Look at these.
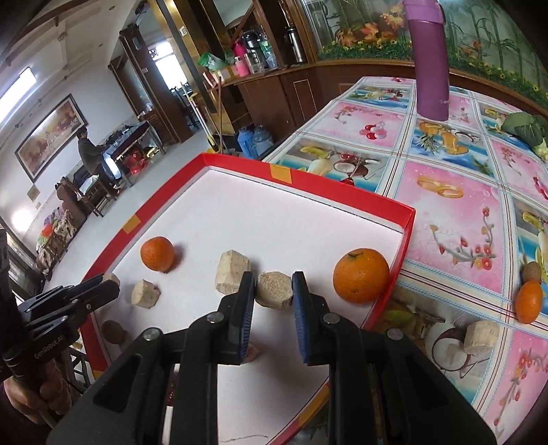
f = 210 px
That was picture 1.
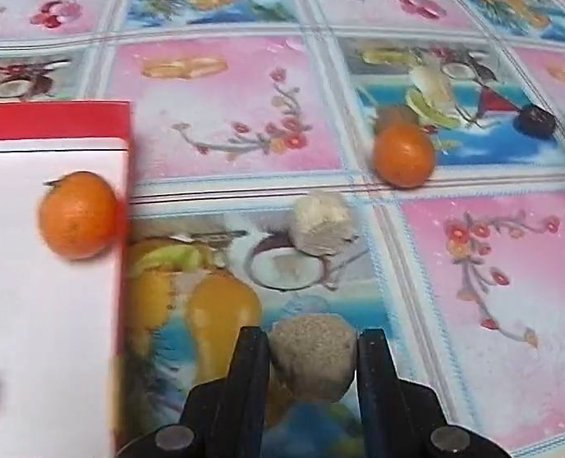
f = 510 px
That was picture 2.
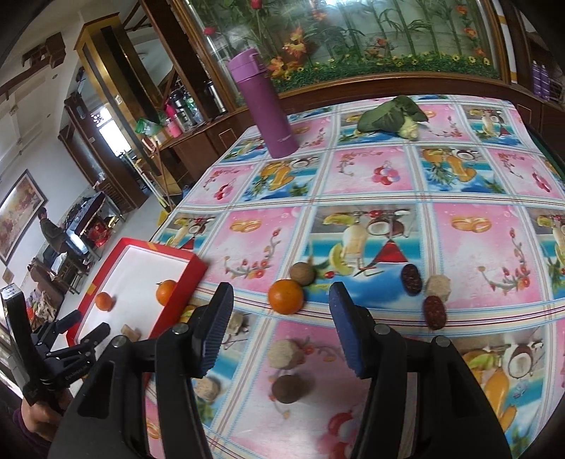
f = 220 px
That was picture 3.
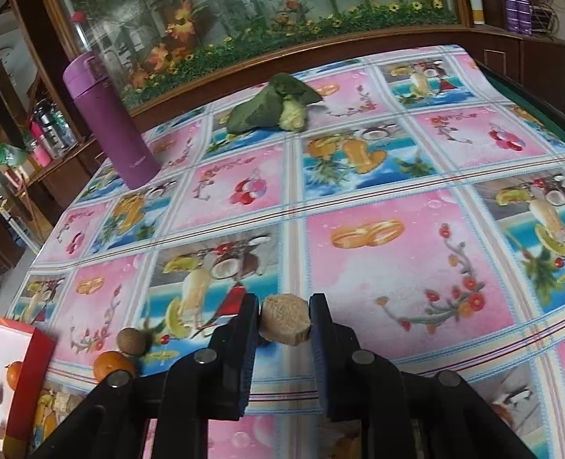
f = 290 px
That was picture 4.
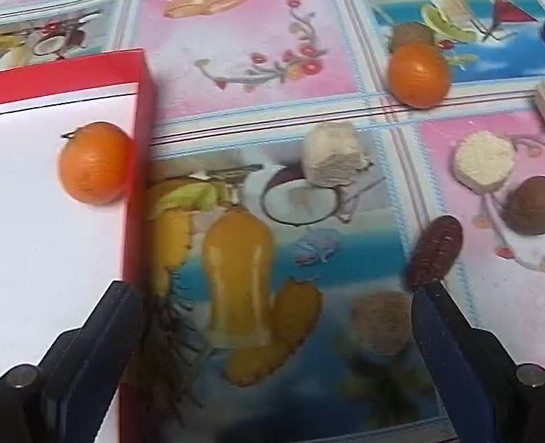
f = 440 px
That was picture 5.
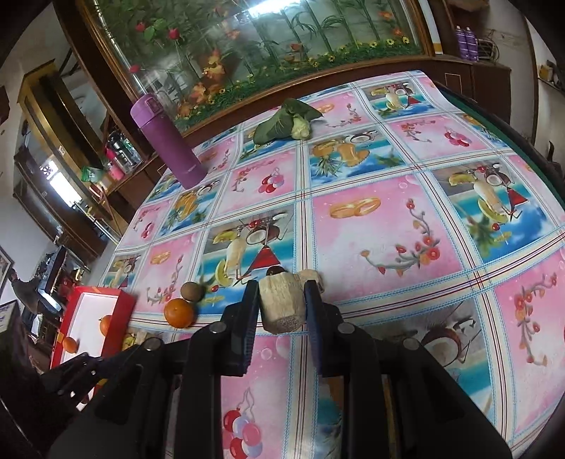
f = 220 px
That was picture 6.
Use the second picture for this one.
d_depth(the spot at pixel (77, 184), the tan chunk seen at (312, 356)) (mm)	63
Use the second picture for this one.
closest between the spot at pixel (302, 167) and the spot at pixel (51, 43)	spot at pixel (302, 167)
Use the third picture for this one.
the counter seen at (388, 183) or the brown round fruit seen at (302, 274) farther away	counter
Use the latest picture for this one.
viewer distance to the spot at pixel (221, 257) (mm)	250
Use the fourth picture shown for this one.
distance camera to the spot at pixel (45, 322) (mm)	248
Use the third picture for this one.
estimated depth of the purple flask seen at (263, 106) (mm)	350
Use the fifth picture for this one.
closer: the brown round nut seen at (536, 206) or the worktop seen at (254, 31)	brown round nut
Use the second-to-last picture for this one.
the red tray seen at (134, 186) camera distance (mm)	165
